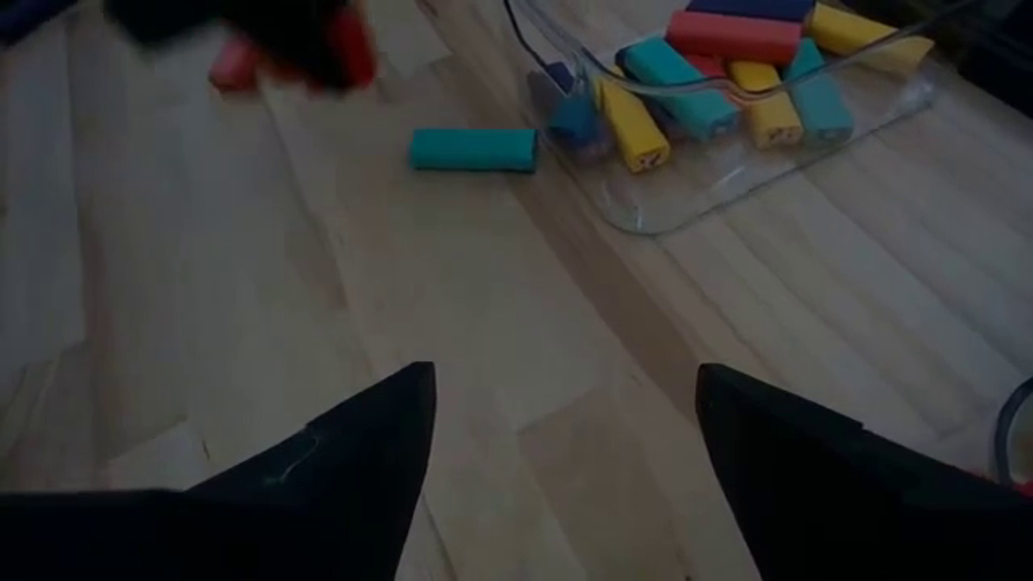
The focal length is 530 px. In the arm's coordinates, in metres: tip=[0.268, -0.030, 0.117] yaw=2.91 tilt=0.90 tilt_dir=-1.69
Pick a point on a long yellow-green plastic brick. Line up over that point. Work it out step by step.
Long yellow-green plastic brick: pixel (643, 146)
Where the gripper would land: (589, 491)
Offset right in the picture ≈ 0.042 m
Offset up in the picture ≈ 0.179 m
Picture right, in the arm's axes = (cos(yaw), sin(yaw)) = (cos(2.91), sin(2.91)) = (-0.973, 0.230)
Picture up, in the arm's axes = (-sin(yaw), cos(yaw)) = (-0.230, -0.973)
Move = offset right * picture right + offset up * picture up = 0.042 * (-0.973, 0.230) + 0.179 * (-0.230, -0.973) = (-0.082, -0.165) m
Goal = tip + move = (0.268, -0.030) + (-0.082, -0.165) = (0.186, -0.195) m
Distance to move = sqrt((-0.082)^2 + (-0.165)^2) = 0.184 m
Lined up before the move (within 0.02 m)? 0.184 >= 0.02, so no
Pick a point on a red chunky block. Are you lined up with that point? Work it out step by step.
Red chunky block: pixel (733, 37)
Where the gripper would land: (589, 491)
Offset right in the picture ≈ 0.102 m
Offset up in the picture ≈ 0.248 m
Picture right, in the arm's axes = (cos(yaw), sin(yaw)) = (cos(2.91), sin(2.91)) = (-0.973, 0.230)
Picture up, in the arm's axes = (-sin(yaw), cos(yaw)) = (-0.230, -0.973)
Move = offset right * picture right + offset up * picture up = 0.102 * (-0.973, 0.230) + 0.248 * (-0.230, -0.973) = (-0.156, -0.218) m
Goal = tip + move = (0.268, -0.030) + (-0.156, -0.218) = (0.112, -0.248) m
Distance to move = sqrt((-0.156)^2 + (-0.218)^2) = 0.268 m
Lined up (within 0.02 m)? 0.268 >= 0.02, so no
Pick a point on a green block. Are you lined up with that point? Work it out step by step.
Green block: pixel (464, 150)
Where the gripper would land: (589, 491)
Offset right in the picture ≈ -0.061 m
Offset up in the picture ≈ 0.190 m
Picture right, in the arm's axes = (cos(yaw), sin(yaw)) = (cos(2.91), sin(2.91)) = (-0.973, 0.230)
Picture up, in the arm's axes = (-sin(yaw), cos(yaw)) = (-0.230, -0.973)
Move = offset right * picture right + offset up * picture up = -0.061 * (-0.973, 0.230) + 0.190 * (-0.230, -0.973) = (0.016, -0.199) m
Goal = tip + move = (0.268, -0.030) + (0.016, -0.199) = (0.284, -0.229) m
Distance to move = sqrt(0.016^2 + (-0.199)^2) = 0.200 m
Lined up (within 0.02 m)? 0.200 >= 0.02, so no
